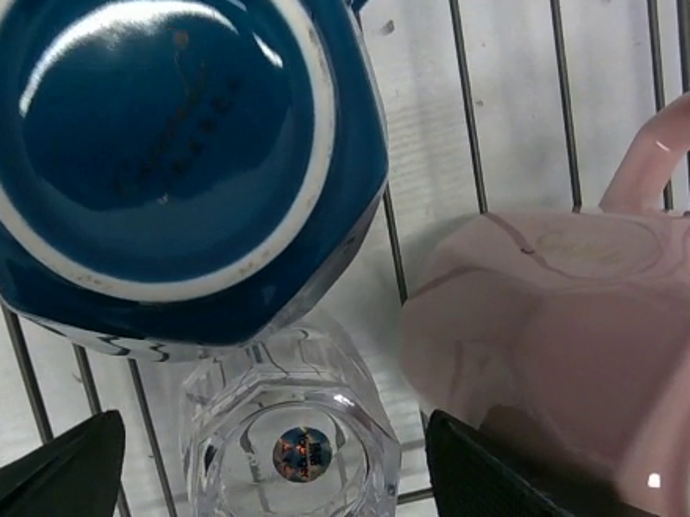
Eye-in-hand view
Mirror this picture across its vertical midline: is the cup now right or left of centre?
Right
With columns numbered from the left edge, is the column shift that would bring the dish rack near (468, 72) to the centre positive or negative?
Negative
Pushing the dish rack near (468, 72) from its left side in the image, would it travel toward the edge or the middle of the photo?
The edge
